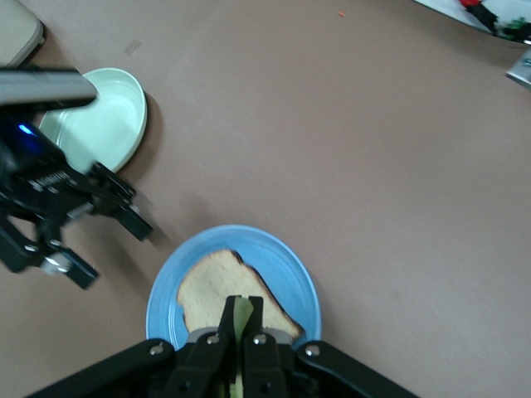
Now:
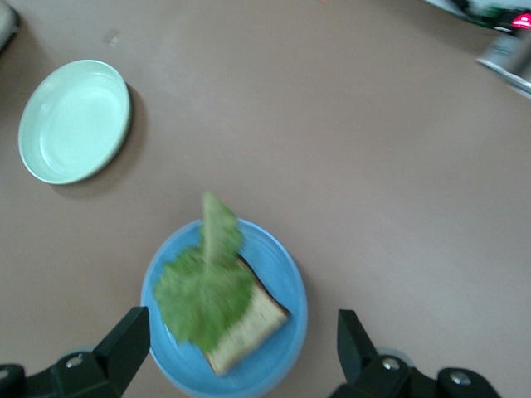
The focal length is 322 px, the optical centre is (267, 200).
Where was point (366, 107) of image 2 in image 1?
[387, 118]
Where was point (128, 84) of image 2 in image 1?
[145, 93]
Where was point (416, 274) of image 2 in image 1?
[441, 293]
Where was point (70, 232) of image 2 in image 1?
[79, 238]
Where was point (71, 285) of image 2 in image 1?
[76, 293]
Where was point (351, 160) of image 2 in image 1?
[371, 171]
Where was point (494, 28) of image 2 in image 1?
[524, 42]
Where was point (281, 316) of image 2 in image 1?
[294, 333]
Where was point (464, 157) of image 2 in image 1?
[491, 171]
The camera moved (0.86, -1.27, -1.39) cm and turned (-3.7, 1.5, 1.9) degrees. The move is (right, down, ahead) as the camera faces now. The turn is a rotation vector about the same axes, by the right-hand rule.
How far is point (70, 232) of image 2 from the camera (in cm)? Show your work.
In image 1: (79, 238)
Lens distortion: small
Without the rotation = (79, 238) rotated by (3.7, -1.5, -1.9) degrees = (70, 224)
Shift in y = 224 - 232 = -8 px, too small to triangulate
Depth ≈ 46.2 cm
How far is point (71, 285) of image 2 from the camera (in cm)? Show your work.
In image 1: (76, 293)
Lens distortion: small
Without the rotation = (76, 293) rotated by (3.7, -1.5, -1.9) degrees = (71, 278)
Shift in y = 278 - 285 = -7 px, too small to triangulate
Depth ≈ 44.3 cm
